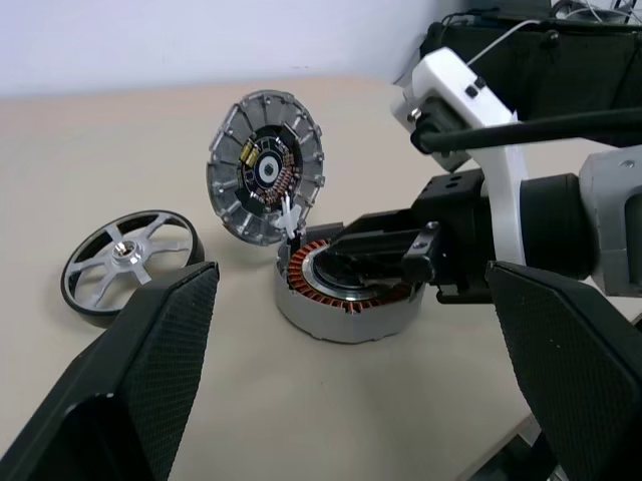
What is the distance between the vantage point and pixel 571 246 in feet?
0.494

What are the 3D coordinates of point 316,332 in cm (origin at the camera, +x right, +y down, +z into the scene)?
(-0.1, 5.1, 22.4)

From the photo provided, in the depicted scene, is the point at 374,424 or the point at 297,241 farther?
the point at 297,241

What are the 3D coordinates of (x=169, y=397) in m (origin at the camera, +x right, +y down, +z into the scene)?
(-0.027, 0.028, 0.070)

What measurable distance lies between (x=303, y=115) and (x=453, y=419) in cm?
19.3

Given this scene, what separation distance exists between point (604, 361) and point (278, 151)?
0.715 ft

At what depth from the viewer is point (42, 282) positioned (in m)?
0.262

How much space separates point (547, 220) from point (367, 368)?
11.5 cm

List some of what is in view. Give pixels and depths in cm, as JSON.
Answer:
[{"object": "housing", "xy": [346, 302], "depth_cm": 22.0}]

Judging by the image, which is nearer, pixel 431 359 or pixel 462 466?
pixel 462 466

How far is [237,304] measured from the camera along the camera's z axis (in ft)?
0.820

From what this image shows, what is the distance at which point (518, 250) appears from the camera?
0.517 ft

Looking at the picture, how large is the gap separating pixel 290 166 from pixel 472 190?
0.128 m

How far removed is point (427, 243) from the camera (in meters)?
0.167

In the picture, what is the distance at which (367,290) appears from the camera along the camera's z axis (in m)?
0.227

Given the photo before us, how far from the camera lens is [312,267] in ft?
0.807

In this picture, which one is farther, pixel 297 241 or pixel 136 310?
pixel 297 241

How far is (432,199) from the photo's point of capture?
0.181 metres
